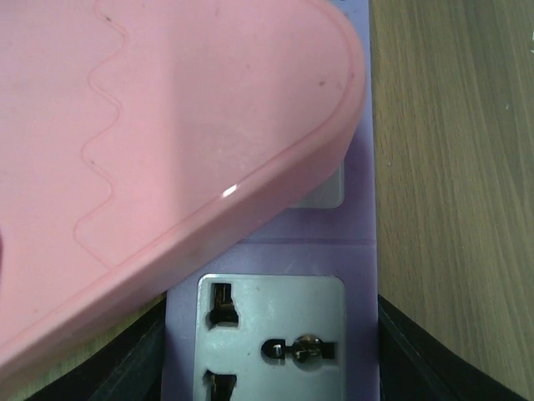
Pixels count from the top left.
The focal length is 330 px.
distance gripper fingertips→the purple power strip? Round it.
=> ~3 cm
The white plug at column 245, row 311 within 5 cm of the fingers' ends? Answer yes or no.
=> yes
